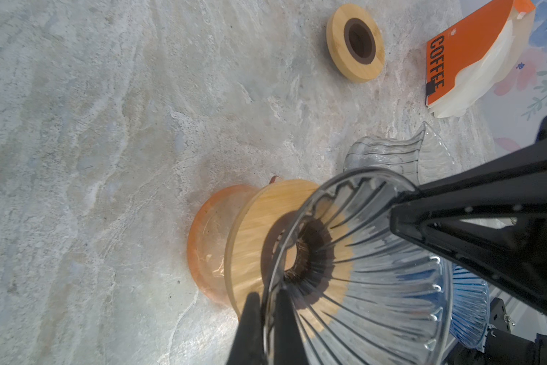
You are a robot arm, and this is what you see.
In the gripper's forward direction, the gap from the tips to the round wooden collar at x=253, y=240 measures 5.5 centimeters.
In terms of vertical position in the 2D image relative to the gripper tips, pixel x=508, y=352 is further down.
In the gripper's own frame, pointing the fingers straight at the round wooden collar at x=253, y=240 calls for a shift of 0.6 centimeters to the left and 2.0 centimeters down.
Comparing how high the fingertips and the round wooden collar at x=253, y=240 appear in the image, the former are lower.
